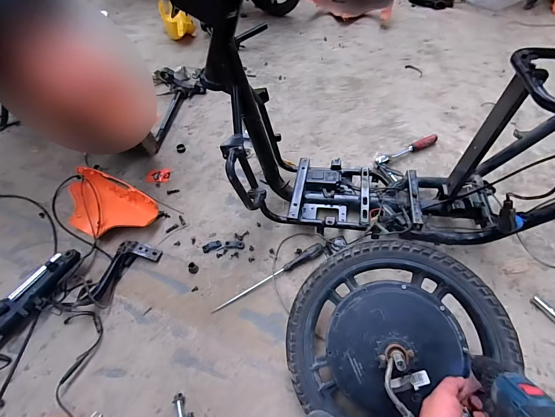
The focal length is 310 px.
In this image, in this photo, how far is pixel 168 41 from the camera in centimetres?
148.1

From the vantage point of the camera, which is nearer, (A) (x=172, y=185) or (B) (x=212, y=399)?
(B) (x=212, y=399)

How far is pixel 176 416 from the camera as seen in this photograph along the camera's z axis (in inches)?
22.67

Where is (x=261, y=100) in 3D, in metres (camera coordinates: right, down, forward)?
(-0.040, -0.269, 0.768)

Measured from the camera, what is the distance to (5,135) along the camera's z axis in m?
1.139

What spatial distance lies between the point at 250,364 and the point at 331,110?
901 mm

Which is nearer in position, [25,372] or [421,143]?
[25,372]

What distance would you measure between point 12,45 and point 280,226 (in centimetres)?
69.8

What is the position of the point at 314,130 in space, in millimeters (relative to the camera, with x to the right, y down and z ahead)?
(131, -273, 1082)

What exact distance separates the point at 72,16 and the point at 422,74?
1197 millimetres

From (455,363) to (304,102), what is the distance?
3.195 ft

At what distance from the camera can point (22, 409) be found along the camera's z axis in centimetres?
59.2

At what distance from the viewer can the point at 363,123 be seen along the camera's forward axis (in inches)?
42.78

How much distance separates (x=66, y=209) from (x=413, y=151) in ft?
3.509

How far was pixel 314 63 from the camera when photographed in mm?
1348

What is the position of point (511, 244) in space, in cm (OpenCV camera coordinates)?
(59.1, 9.0, 77.9)

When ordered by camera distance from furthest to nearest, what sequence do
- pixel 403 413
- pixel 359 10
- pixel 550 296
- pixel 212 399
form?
pixel 359 10
pixel 550 296
pixel 212 399
pixel 403 413

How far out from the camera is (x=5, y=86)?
0.667m

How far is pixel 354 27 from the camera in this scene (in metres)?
1.521

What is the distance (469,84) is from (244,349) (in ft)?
4.013

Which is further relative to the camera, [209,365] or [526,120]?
[526,120]

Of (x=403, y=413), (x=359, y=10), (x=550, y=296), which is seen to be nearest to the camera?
(x=403, y=413)

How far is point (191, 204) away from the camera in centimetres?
90.8
